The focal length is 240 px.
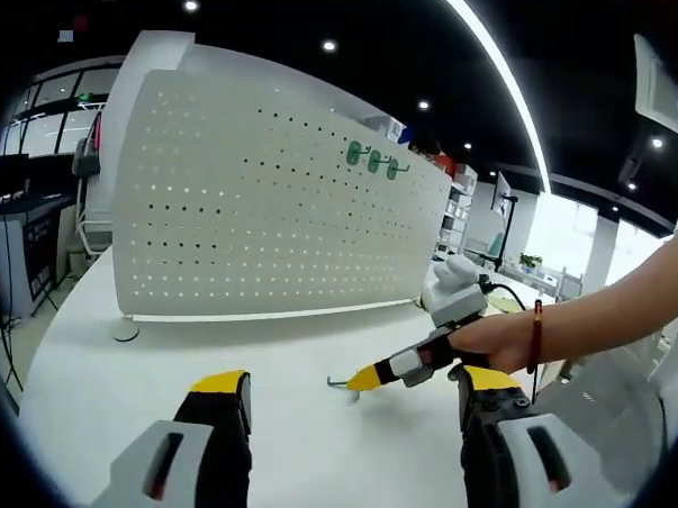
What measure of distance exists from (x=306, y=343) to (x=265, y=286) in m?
0.116

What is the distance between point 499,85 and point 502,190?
1.583 metres

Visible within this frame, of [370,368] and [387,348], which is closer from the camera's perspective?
[370,368]

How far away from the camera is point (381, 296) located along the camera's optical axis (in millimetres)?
567

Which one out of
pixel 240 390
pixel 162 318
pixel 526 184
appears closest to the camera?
pixel 240 390

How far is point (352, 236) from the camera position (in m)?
0.455

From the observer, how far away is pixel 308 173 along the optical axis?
36.6 centimetres

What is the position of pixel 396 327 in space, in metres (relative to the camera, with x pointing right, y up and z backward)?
(0.121, -0.156, -0.478)

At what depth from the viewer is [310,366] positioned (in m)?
0.306

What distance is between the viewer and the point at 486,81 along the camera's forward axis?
75.53 inches

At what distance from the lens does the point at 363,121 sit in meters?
3.113

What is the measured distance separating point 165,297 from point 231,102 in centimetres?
29.8

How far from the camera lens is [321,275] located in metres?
0.443

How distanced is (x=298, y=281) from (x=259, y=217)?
0.138 metres

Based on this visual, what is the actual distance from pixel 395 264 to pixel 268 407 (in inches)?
16.81

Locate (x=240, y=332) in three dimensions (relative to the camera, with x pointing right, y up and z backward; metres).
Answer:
(-0.159, -0.123, -0.342)

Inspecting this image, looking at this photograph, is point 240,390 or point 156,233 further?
point 156,233

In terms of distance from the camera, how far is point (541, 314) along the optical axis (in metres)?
0.168

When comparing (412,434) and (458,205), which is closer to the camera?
(412,434)

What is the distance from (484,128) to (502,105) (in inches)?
34.93

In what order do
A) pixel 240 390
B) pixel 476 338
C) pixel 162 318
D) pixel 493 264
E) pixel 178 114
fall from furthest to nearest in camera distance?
pixel 493 264 → pixel 162 318 → pixel 178 114 → pixel 476 338 → pixel 240 390

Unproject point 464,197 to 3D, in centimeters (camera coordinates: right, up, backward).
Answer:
(262.7, 121.7, -439.7)

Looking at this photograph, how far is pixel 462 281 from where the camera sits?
22.8 centimetres
